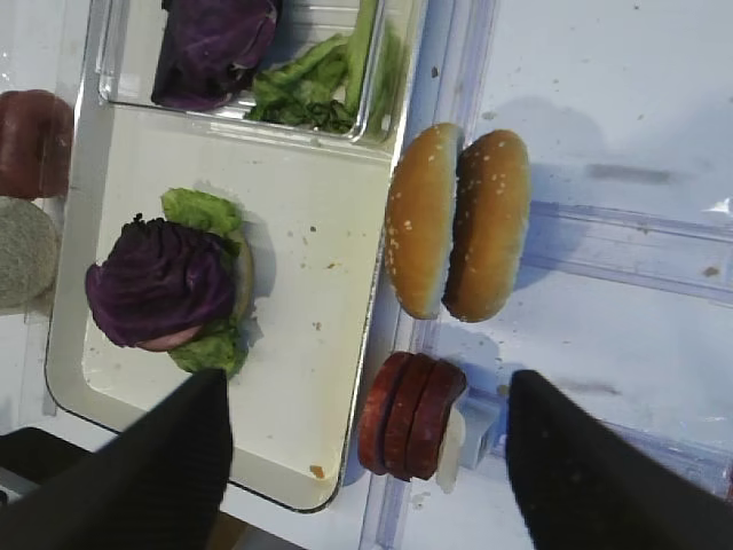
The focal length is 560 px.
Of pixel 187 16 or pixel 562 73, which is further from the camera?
pixel 187 16

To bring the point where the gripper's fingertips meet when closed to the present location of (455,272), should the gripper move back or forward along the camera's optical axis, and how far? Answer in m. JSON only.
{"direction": "forward", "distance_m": 0.121}

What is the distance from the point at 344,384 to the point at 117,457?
0.270 meters

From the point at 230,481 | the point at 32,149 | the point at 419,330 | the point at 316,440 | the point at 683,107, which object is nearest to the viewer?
the point at 230,481

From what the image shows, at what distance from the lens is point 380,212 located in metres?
0.336

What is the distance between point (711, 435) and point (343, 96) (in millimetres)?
268

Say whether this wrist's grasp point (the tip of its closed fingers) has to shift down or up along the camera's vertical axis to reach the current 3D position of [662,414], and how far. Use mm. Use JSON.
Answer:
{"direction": "down", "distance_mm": 44}

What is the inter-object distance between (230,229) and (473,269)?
0.181m

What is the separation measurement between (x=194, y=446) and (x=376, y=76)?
0.797 ft

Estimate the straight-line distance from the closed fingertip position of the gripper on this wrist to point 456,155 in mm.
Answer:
139

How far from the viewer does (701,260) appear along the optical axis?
0.271 metres

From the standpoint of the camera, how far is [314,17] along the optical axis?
0.351m

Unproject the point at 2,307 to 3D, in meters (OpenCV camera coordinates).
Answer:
(-0.271, 0.037, 0.417)

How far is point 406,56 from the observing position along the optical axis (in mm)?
327

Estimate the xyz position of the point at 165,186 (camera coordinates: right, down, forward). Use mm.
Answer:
(-147, -52, 405)

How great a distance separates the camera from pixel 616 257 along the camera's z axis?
28.6 cm

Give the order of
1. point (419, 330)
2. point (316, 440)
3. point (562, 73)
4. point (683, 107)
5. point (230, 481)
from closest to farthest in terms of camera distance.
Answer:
point (230, 481) → point (683, 107) → point (562, 73) → point (419, 330) → point (316, 440)

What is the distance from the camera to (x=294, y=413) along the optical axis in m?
0.363

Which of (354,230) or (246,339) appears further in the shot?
(246,339)

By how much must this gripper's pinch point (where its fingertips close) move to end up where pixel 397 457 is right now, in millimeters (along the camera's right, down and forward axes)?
(14, 65, 155)

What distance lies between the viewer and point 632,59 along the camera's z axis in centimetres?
28.2

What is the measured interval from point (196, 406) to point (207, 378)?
0.010 m

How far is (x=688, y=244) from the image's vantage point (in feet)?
0.896

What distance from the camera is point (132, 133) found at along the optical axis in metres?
0.417

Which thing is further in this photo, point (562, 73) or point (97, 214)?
point (97, 214)

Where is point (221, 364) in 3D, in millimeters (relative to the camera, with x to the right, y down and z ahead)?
(-97, 70, 366)

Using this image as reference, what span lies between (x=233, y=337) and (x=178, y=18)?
21.1cm
